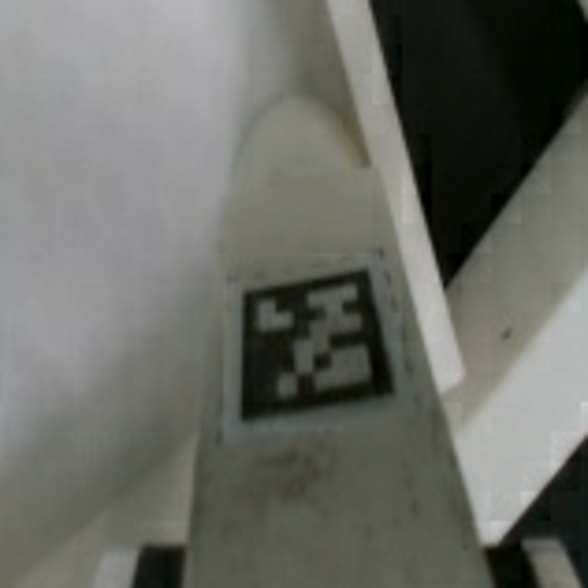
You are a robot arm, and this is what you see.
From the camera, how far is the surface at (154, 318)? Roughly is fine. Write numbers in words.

fourteen centimetres

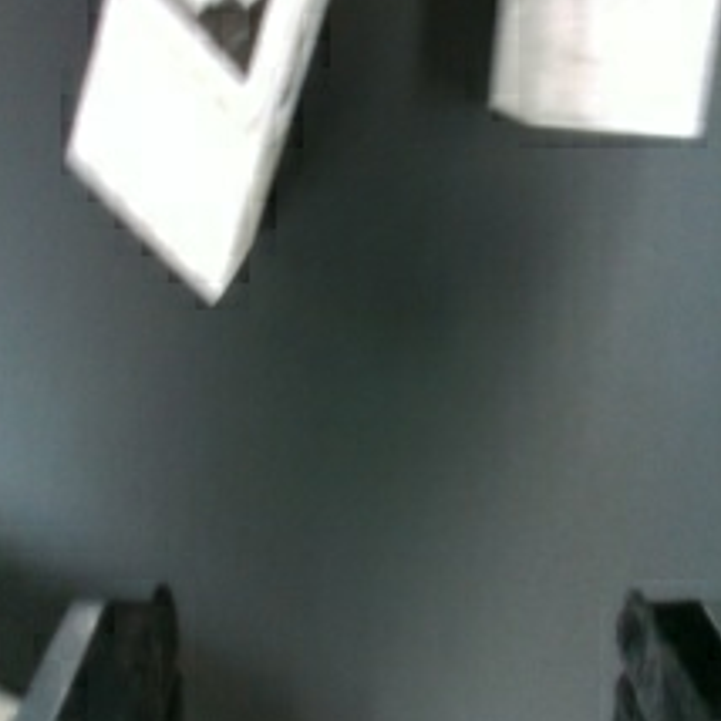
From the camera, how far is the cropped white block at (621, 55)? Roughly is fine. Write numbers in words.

nine centimetres

